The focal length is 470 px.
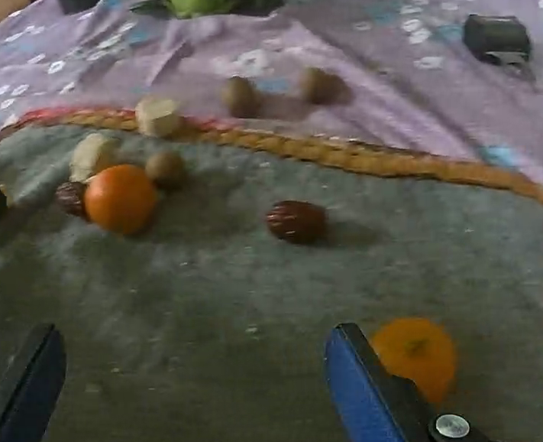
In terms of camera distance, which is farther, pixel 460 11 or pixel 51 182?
pixel 460 11

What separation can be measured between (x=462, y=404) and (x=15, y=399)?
147 millimetres

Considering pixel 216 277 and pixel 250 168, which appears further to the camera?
pixel 250 168

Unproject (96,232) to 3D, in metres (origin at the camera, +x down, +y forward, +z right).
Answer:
(0.007, 0.237, -0.092)

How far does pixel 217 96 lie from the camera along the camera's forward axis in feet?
1.034

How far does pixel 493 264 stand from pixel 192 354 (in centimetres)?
13.6

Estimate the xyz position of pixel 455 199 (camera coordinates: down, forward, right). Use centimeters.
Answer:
(-1.0, 21.9, 9.1)

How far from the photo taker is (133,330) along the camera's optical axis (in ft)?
0.634

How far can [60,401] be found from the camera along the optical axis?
0.554 ft

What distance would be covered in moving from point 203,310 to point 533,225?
0.510 ft

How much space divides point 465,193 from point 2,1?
175.5 centimetres

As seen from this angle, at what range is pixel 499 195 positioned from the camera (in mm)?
210

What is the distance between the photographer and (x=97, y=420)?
16.3 centimetres

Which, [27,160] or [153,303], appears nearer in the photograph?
[153,303]

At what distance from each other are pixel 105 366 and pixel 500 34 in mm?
344

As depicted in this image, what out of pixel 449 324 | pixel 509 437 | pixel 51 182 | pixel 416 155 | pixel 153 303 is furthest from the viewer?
pixel 51 182

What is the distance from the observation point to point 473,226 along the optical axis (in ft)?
0.682

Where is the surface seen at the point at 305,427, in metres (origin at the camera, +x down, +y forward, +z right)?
(0.074, 0.158, 0.014)

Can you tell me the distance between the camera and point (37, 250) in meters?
0.232

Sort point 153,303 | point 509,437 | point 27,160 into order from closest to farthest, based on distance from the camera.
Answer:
1. point 509,437
2. point 153,303
3. point 27,160

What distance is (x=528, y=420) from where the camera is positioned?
0.472 ft

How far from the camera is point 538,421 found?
5.61 inches

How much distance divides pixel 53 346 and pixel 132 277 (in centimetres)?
11.8
